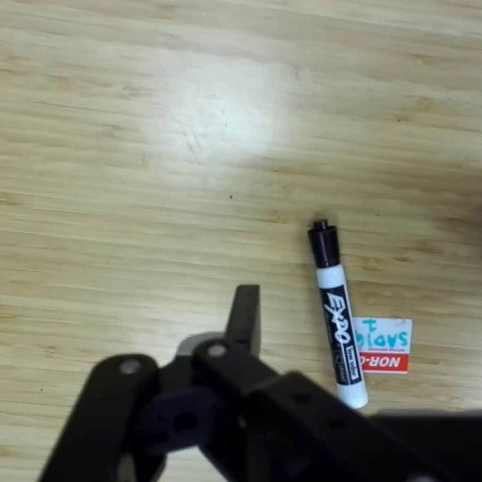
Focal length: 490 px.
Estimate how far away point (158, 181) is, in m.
0.294
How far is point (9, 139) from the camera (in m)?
0.287
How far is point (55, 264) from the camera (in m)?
0.301
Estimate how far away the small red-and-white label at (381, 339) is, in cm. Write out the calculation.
Real span ≈ 3.8 cm
Opposite edges: (381, 373), (382, 317)
Span in pixels = √((382 − 381)² + (373 − 317)²) = 56 px
Depth = focal length × real span ÷ span in pixels = 490 × 3.8 ÷ 56 = 33.2 cm
